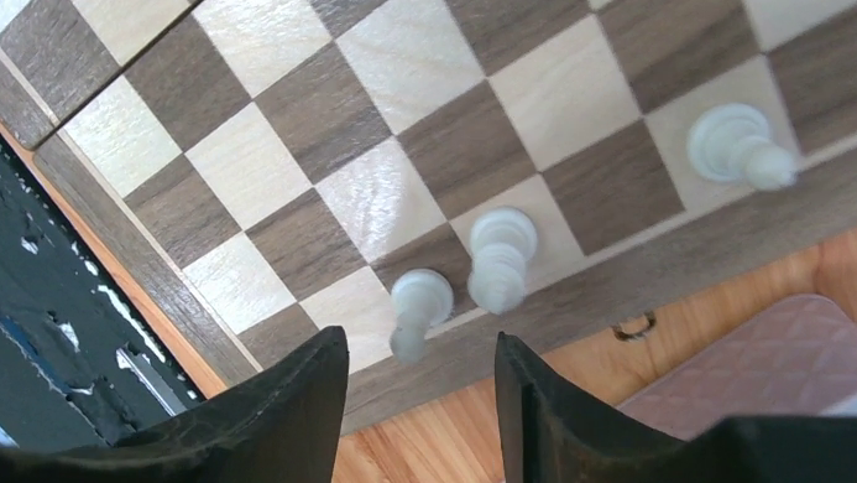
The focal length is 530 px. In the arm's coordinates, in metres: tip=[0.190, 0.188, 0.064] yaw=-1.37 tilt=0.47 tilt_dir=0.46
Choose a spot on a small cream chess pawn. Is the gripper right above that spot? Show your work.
Small cream chess pawn: pixel (738, 155)
Spot straight below the gripper: (429, 311)
Gap right in the image ≈ 0.075 m
Gap up in the image ≈ 0.053 m
Image right, in the arm's axes = (cos(yaw), sin(yaw)) = (cos(-1.37), sin(-1.37)) = (0.199, -0.980)
Image up, in the arm's axes = (-sin(yaw), cos(yaw)) = (0.980, 0.199)
Move = gap right · image right + gap up · image up = 0.075 · (0.199, -0.980) + 0.053 · (0.980, 0.199) = (0.067, -0.063) m
Goal = tip + move = (0.190, 0.188) + (0.067, -0.063) = (0.257, 0.125) m
Distance to move = √(0.067² + (-0.063)²) = 0.092 m
Lined up (within 0.02 m)? 0.092 ≥ 0.02, so no
